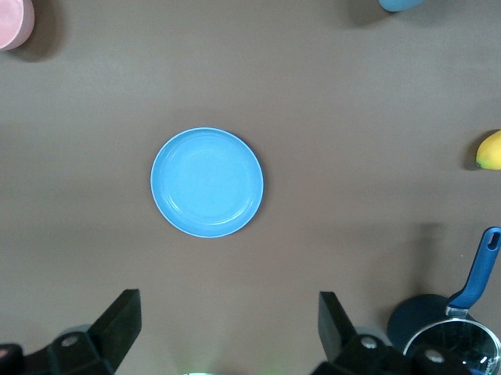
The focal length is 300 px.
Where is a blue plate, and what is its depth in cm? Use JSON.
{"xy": [207, 183], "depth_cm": 55.1}
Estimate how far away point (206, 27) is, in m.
0.49
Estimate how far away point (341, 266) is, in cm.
58.4
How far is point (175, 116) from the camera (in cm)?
52.9
